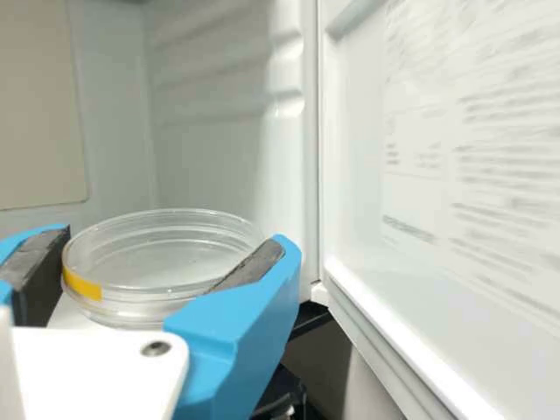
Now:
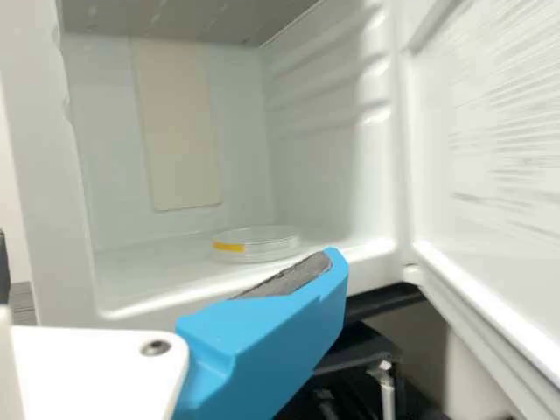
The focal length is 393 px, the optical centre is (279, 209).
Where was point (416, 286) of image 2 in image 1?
[324, 306]
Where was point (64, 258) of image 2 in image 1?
out of view
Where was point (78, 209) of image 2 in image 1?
out of view
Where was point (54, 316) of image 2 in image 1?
out of view
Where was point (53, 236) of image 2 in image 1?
out of view
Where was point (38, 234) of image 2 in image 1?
out of view
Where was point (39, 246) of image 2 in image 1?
out of view
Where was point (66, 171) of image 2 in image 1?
out of view
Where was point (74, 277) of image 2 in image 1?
out of view
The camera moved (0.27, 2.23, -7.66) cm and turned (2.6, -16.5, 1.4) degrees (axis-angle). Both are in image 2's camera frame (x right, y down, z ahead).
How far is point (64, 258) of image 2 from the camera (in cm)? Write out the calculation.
Same point in image 1: out of view, so can't triangulate
Estimated depth ≈ 25.9 cm
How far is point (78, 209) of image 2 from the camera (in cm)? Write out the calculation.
Same point in image 1: out of view, so can't triangulate
Estimated depth ≈ 26.1 cm
